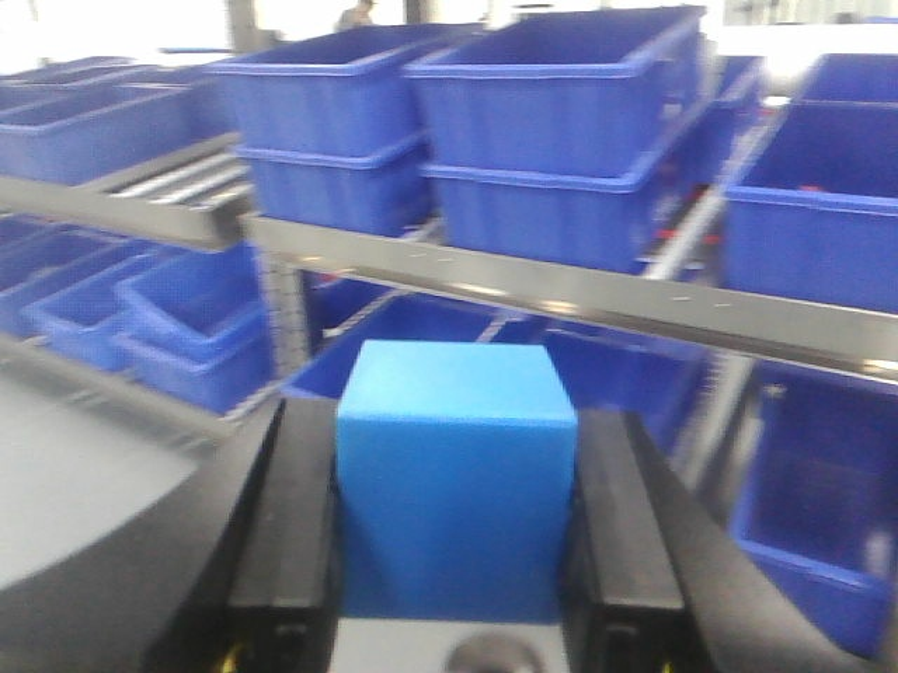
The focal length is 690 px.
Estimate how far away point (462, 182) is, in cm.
109.6
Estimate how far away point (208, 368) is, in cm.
181.3
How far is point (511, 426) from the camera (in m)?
0.091
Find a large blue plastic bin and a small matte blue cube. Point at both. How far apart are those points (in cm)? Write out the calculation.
Large blue plastic bin: pixel (815, 519), depth ≈ 159.5 cm
Small matte blue cube: pixel (456, 433), depth ≈ 9.1 cm
Offset across the image ≈ 99.4 cm
Depth offset = 159.5 - 9.1 = 150.4 cm
Distance = sqrt(offset across the image^2 + depth offset^2) = sqrt(99.4^2 + 150.4^2) = 180.3 cm
